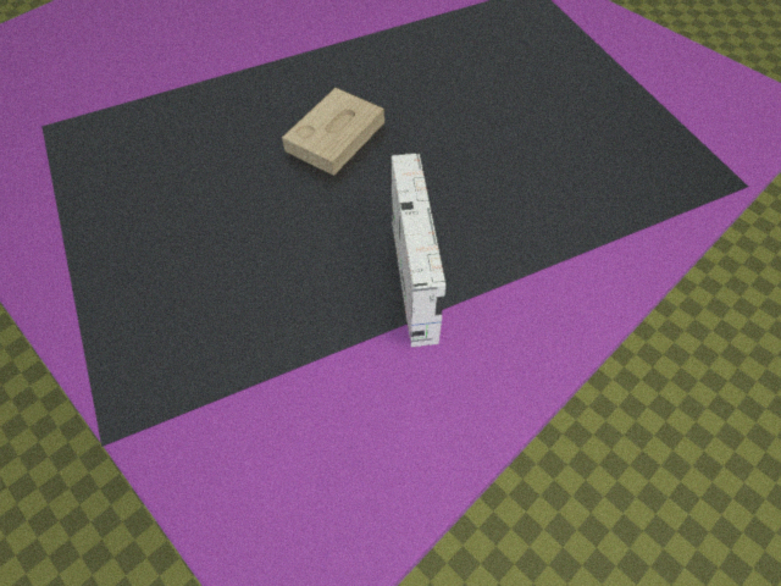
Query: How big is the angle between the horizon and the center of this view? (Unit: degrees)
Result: 57
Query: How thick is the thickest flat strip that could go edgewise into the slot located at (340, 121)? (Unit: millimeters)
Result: 16
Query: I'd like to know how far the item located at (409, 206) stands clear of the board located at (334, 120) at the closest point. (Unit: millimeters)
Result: 84
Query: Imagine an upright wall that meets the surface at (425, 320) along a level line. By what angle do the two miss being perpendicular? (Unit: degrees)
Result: 90
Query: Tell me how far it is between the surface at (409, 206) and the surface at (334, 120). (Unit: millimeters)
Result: 203
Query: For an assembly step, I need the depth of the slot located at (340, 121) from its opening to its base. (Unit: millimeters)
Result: 7
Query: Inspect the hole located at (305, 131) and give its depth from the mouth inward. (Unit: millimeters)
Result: 4
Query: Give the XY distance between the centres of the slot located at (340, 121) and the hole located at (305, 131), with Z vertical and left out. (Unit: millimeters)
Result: 36
